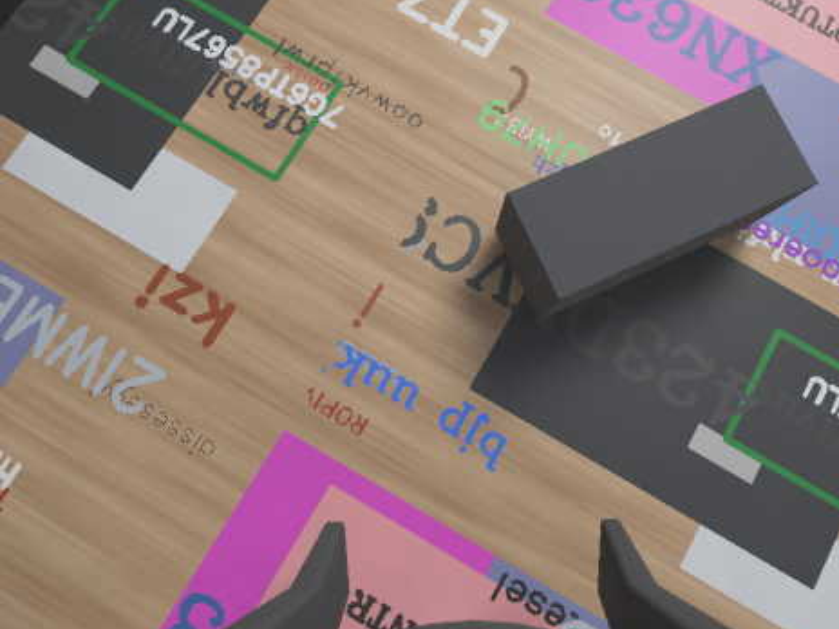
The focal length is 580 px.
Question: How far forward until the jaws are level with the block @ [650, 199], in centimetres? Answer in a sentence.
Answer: Along the gripper's pointing direction, the block @ [650, 199] lies ahead of the fingertips by 4 cm.

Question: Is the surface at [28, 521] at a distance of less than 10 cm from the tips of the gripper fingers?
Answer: Nope

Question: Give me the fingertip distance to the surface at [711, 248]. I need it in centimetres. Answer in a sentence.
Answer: From the fingertips, the distance to the surface at [711, 248] comes to 13 cm.

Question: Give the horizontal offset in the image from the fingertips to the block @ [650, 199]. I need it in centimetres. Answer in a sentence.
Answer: The left/right displacement of the block @ [650, 199] relative to the tool tip is 5 cm to the right.

